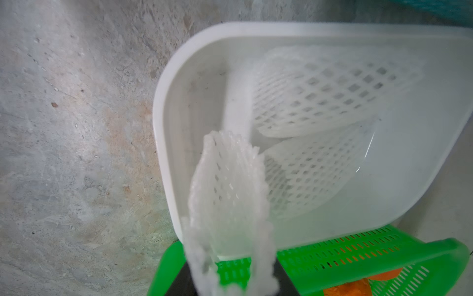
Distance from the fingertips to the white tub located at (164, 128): 0.077 metres.
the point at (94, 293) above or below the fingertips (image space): Below.
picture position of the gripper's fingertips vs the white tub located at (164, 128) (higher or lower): Lower.
